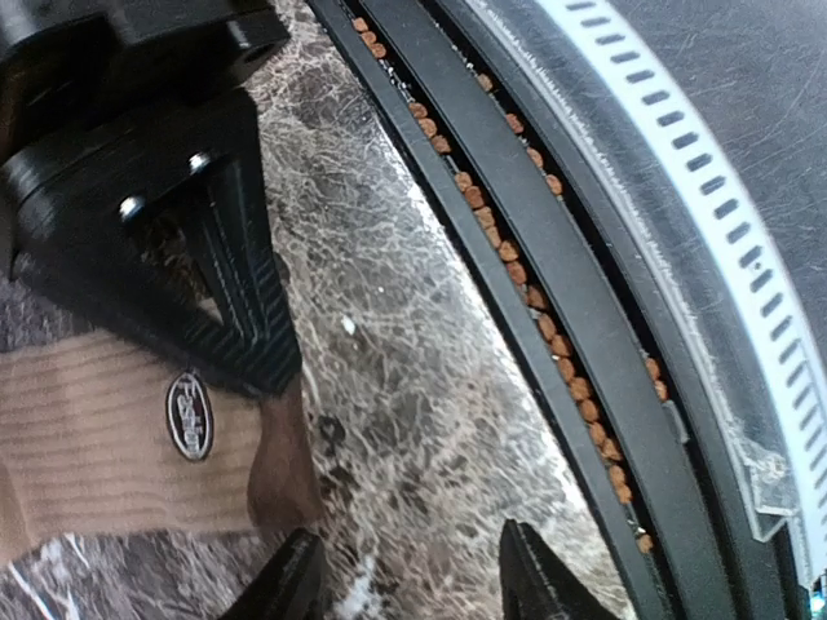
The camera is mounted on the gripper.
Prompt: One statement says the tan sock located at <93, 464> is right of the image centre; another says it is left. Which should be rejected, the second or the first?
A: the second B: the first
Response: B

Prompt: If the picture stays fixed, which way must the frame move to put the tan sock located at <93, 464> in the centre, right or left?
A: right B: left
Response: B

